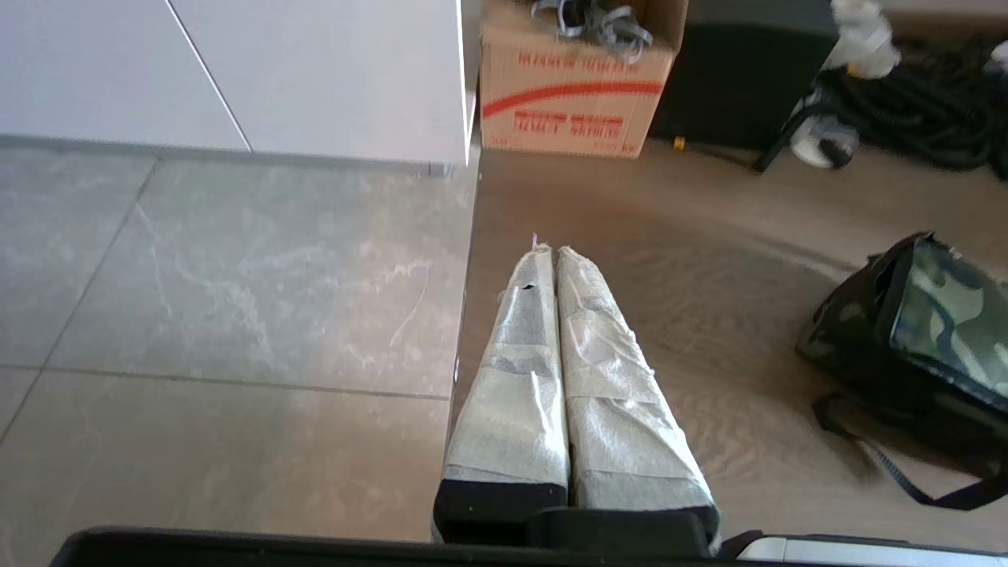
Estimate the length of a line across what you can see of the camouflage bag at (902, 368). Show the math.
Real span: about 33.9 cm
Opposite edges: (902, 240), (902, 487)
Span in pixels = 487 - 240 = 247 px
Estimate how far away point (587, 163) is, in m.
0.981
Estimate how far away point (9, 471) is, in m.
0.684
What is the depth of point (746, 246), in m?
0.896
